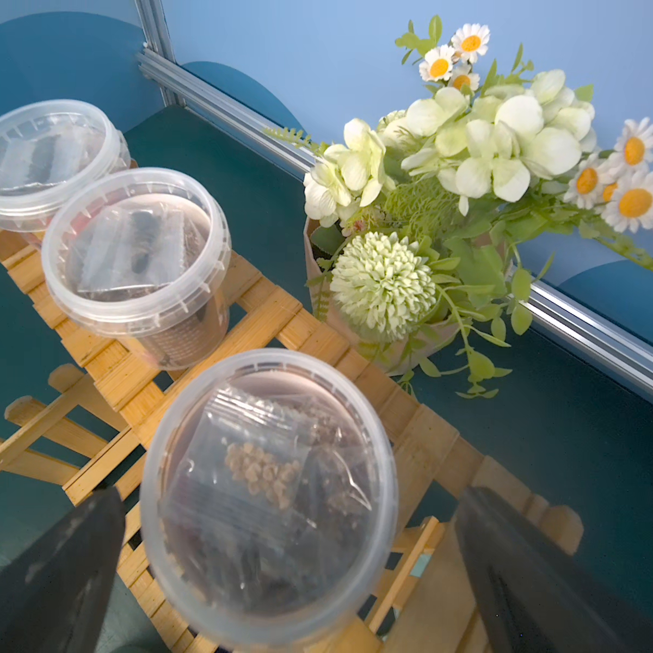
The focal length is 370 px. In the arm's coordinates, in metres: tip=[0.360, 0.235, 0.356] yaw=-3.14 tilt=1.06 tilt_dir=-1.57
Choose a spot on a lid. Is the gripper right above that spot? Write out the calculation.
Lid: at (269, 488)
Where the gripper would land: (288, 515)
Gap right in the picture: about -0.005 m
Gap up in the picture: about 0.006 m
Picture right, in the arm's axes = (cos(yaw), sin(yaw)) = (cos(-3.14), sin(-3.14)) = (-1.000, -0.002)
Picture up, in the arm's axes = (-sin(yaw), cos(yaw)) = (0.002, -1.000)
Move = gap right * picture right + gap up * picture up = -0.005 * (-1.000, -0.002) + 0.006 * (0.002, -1.000) = (0.005, -0.006) m
New position = tip + move = (0.360, 0.235) + (0.005, -0.006) = (0.365, 0.229) m
Distance to move = sqrt(0.005^2 + (-0.006)^2) = 0.008 m
Lined up (within 0.02 m)? 0.008 < 0.02, so yes
